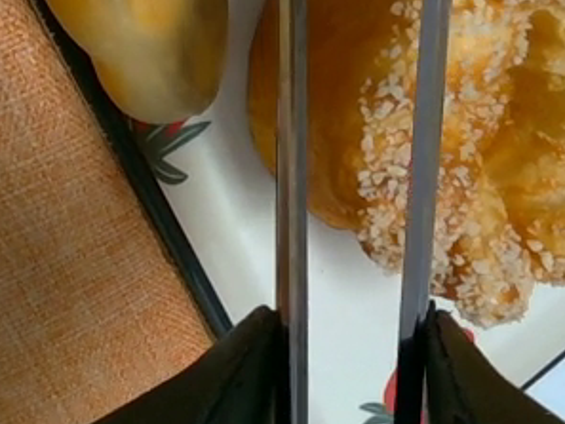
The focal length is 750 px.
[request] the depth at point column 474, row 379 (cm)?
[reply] 10.0 cm
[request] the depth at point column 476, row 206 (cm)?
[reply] 19.4 cm
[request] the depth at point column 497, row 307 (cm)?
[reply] 20.6 cm
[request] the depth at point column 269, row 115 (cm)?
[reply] 22.9 cm
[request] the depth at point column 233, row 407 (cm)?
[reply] 9.8 cm
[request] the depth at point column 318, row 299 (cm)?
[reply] 27.7 cm
